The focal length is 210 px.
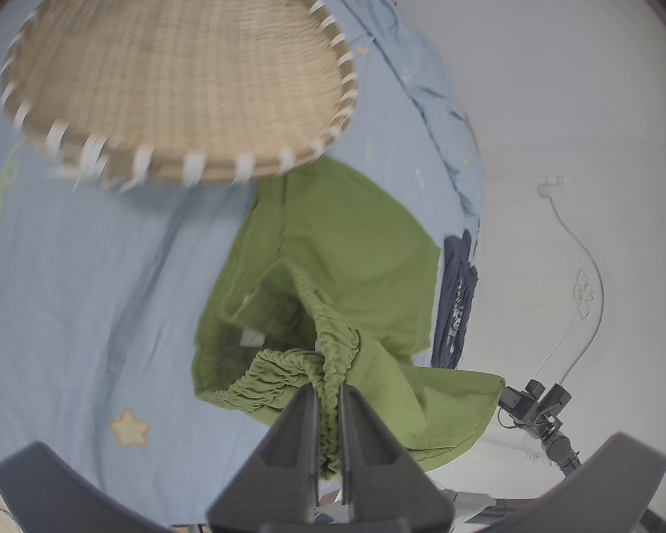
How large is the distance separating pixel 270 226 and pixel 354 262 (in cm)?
10.4

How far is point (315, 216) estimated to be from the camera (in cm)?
20.9

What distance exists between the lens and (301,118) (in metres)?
0.18

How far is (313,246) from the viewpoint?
7.99 inches

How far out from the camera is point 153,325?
0.404 feet

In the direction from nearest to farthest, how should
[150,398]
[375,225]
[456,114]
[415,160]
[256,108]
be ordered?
[150,398] → [256,108] → [375,225] → [415,160] → [456,114]

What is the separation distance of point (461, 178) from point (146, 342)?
89.5cm

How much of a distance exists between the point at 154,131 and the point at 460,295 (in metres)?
0.85

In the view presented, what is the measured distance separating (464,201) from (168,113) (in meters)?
0.92

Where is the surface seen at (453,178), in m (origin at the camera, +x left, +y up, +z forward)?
(-0.430, 0.318, 0.665)

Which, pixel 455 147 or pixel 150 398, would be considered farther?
pixel 455 147

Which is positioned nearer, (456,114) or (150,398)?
(150,398)

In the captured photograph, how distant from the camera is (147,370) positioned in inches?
4.56

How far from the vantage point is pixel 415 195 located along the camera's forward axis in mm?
430

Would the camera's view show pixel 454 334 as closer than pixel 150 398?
No

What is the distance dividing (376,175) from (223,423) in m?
0.38

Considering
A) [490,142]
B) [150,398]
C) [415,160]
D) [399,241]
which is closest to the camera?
[150,398]

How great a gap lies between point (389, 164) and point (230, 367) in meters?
0.38

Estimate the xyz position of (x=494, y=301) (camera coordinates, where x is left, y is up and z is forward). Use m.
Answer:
(-0.767, -0.160, 0.845)

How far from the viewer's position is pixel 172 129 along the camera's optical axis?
0.402ft

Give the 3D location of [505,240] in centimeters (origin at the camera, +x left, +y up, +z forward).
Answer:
(-91.6, 14.9, 92.8)

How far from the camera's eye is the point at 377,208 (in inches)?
11.26

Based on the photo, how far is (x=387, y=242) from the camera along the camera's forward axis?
0.964 feet
